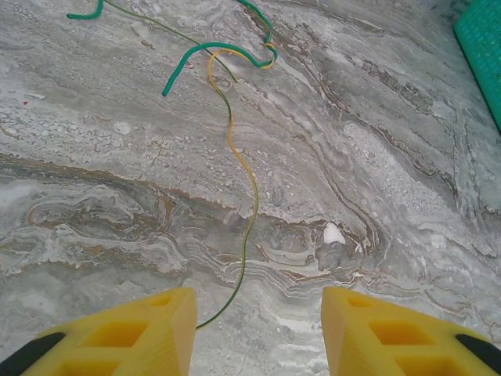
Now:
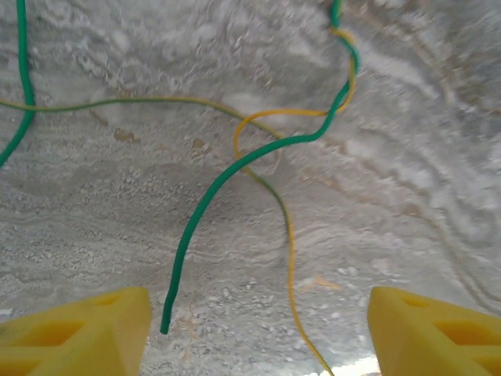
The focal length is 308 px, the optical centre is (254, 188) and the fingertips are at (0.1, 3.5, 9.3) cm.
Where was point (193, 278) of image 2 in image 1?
[168, 123]
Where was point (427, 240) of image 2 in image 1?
[309, 155]
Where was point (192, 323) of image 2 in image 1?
[162, 146]
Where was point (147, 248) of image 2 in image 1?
[144, 98]
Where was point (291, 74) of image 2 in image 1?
[242, 54]
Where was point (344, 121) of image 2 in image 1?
[267, 84]
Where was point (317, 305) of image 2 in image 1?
[242, 165]
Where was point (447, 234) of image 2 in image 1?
[321, 156]
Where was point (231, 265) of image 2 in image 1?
[193, 124]
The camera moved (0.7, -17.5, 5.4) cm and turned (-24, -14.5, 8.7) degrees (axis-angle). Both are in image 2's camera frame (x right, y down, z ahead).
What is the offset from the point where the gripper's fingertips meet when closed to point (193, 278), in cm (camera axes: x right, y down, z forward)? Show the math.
Match in image 1: (168, 123)
Lens distortion: small
With the camera's turn undone = (168, 123) rotated by (24, 14.5, -8.7) degrees = (220, -17)
Parallax in y = -17 - 278 = -295 px
Pixels from centre = -17 - 188 = -205 px
Depth = (focal length · move down - pixels from centre · move ahead) / parallax = (308 · (-17.5) - (-205) · 5.4) / (-295) = (-5390 - (-1107)) / (-295) = -4283 / (-295) = 14.5 cm
Right of the camera = (x - centre x) · depth / focal length = (193 - 254) · 14.5 / 308 = -2.9 cm
Down from the camera = (y - centre y) · depth / focal length = (278 - 188) · 14.5 / 308 = 4.2 cm
Offset = (right, down, depth) - fingertips = (-2.9, 4.2, 14.5) - (0.1, 3.5, 9.3) = (-3.0, 0.7, 5.2) cm
Between the fingers? no
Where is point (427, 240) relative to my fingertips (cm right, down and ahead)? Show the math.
Match in image 1: (309, 155)
Lens distortion: small
With the camera's turn undone = (309, 155) rotated by (24, 14.5, -8.7) degrees = (394, -19)
Parallax in y = -19 - 240 = -259 px
Pixels from centre = -19 - 188 = -207 px
Depth = (focal length · move down - pixels from centre · move ahead) / parallax = (308 · (-17.5) - (-207) · 5.4) / (-259) = (-5390 - (-1117.8)) / (-259) = -4272.2 / (-259) = 16.5 cm
Right of the camera = (x - centre x) · depth / focal length = (427 - 254) · 16.5 / 308 = 9.3 cm
Down from the camera = (y - centre y) · depth / focal length = (240 - 188) · 16.5 / 308 = 2.8 cm
Offset = (right, down, depth) - fingertips = (9.3, 2.8, 16.5) - (0.1, 3.5, 9.3) = (9.2, -0.7, 7.2) cm
Between the fingers? no
